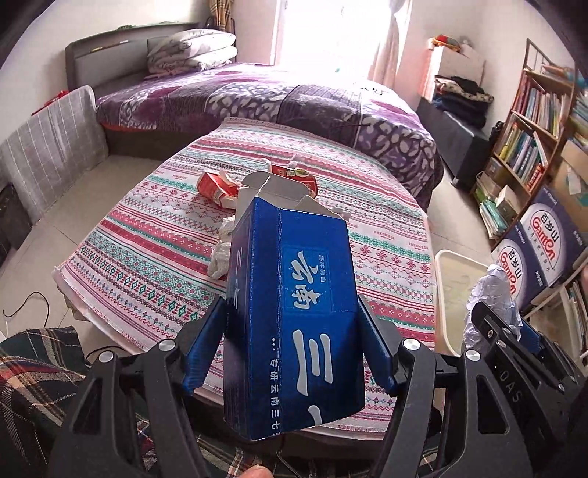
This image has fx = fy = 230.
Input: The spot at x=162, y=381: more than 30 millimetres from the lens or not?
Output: yes
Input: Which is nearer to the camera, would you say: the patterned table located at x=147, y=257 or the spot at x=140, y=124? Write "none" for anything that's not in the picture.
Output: Closer: the patterned table located at x=147, y=257
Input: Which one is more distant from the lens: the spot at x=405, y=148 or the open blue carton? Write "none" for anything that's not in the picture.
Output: The spot at x=405, y=148 is the more distant one.
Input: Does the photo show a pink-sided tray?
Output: no
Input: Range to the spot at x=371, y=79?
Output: Its depth is about 1854 millimetres.
